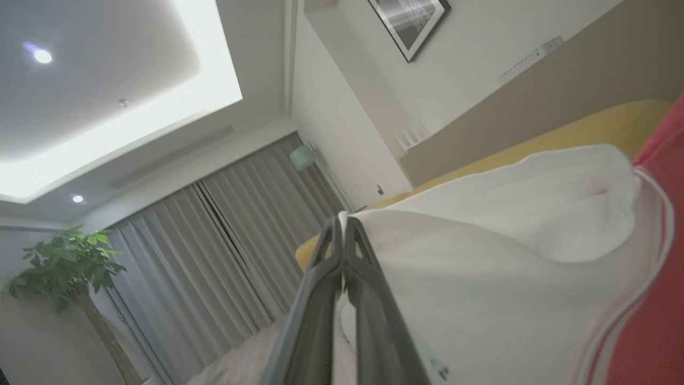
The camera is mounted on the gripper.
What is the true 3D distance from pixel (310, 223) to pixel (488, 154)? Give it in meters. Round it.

2.68 meters

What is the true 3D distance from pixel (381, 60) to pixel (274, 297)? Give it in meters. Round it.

2.90 meters

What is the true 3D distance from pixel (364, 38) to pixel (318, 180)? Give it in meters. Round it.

2.07 meters

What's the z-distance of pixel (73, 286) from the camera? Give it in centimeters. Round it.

223 centimeters

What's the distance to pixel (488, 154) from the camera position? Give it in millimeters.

1145 millimeters

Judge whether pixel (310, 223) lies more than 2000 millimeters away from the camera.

yes

